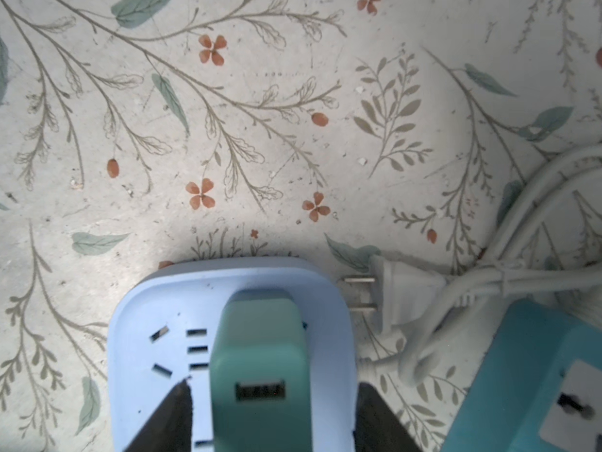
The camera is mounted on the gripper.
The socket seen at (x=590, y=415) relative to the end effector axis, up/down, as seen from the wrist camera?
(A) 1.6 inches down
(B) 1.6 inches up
A
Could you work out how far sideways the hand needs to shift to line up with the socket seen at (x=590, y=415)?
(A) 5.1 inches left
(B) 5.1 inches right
B
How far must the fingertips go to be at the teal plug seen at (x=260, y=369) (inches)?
0.8 inches
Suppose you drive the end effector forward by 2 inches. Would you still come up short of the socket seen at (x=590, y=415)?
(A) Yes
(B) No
B
